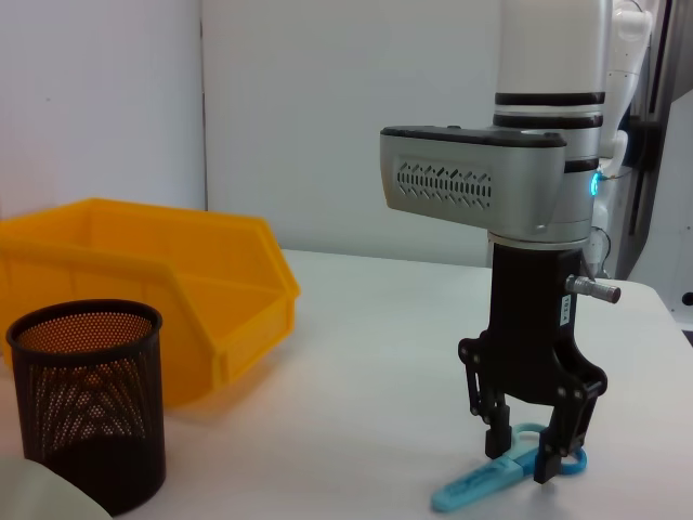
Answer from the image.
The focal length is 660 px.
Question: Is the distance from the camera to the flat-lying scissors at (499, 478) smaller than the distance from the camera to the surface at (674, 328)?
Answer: yes

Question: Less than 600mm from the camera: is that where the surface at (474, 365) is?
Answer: yes

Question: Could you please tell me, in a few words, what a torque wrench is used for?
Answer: Tightening bolts to a set torque

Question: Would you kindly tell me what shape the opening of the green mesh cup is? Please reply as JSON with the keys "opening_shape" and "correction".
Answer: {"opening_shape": "round", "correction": "The mesh cup is black, not green."}

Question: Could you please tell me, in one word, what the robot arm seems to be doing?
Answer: Grasping

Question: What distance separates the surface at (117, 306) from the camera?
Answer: 414mm

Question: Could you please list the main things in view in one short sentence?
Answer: There is a robot arm with a black gripper, a blue pair of scissors, a yellow-orange bin and a black mesh cup on a white table.

